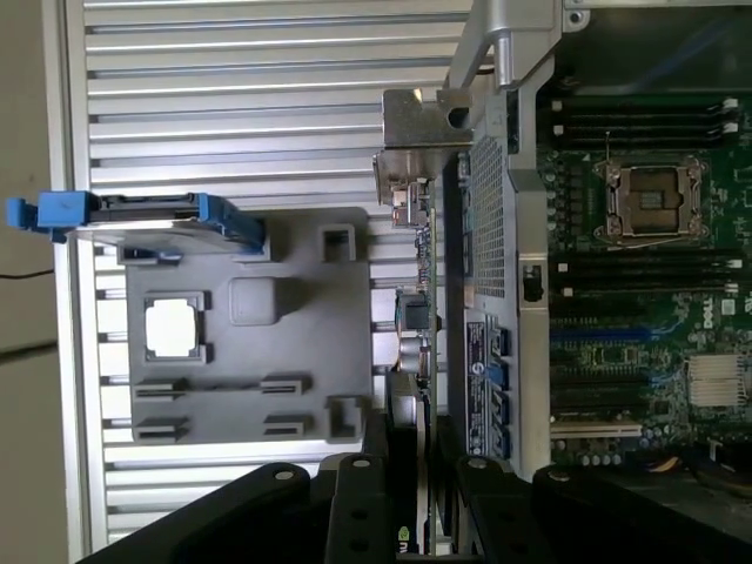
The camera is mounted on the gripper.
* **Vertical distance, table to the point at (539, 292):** 7 inches.
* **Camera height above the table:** 17 inches.
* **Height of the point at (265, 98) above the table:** 0 inches.
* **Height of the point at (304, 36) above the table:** 0 inches.
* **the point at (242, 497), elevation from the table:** 13 inches.
